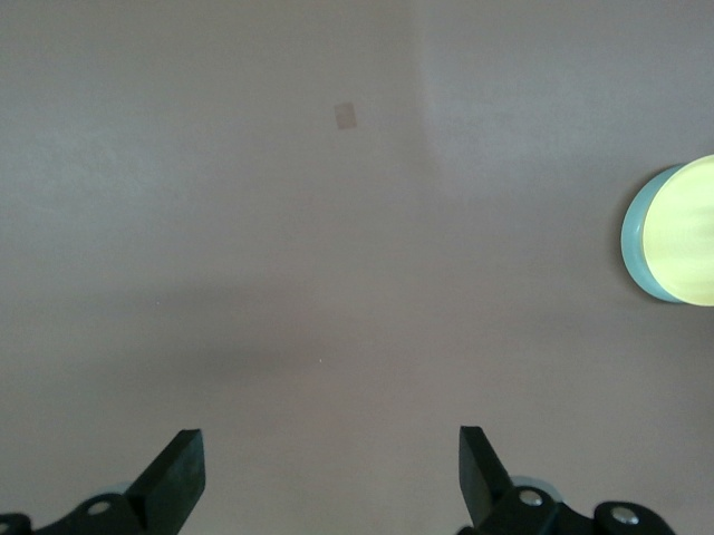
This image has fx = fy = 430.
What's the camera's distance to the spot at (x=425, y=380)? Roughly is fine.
Roughly 59 cm.
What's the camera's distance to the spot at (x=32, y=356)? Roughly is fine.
Roughly 58 cm.
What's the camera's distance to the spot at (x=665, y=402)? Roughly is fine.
Roughly 60 cm.
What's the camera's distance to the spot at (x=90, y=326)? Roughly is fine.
Roughly 57 cm.
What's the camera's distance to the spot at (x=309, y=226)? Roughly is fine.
Roughly 55 cm.
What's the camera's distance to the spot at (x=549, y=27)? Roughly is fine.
Roughly 52 cm.
